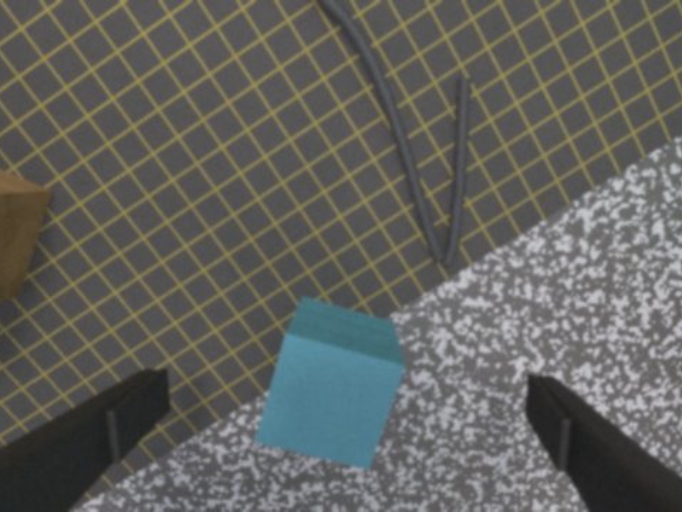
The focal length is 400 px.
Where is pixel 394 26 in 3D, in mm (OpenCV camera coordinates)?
(15, -64, 112)

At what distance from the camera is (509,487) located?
0.141 metres

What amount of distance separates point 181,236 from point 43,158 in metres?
0.043

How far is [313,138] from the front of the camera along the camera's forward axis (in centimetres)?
11.9

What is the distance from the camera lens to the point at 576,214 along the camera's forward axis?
0.121 m

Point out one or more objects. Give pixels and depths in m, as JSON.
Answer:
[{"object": "block", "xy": [333, 384], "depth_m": 0.101}]

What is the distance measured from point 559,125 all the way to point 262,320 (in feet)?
0.357

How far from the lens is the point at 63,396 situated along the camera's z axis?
138 millimetres

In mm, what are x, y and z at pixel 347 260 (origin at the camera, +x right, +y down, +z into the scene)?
(3, 2, 126)

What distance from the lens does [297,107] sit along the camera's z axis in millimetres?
117

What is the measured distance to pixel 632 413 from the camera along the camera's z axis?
0.437 feet

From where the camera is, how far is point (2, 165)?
0.408 feet

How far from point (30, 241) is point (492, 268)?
138mm

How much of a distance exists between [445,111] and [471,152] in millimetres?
14

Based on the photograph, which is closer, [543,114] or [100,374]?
[543,114]

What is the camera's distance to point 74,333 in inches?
5.26
